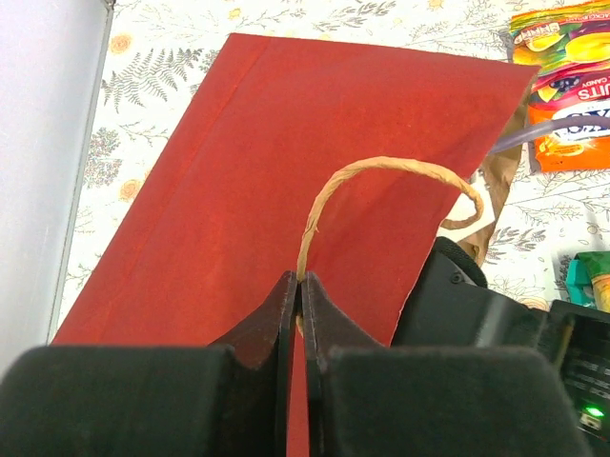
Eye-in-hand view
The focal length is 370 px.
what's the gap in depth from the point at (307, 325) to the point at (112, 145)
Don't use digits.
Fifteen inches.
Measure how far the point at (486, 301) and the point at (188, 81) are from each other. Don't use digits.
Eighteen inches.
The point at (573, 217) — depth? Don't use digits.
Thirteen inches.
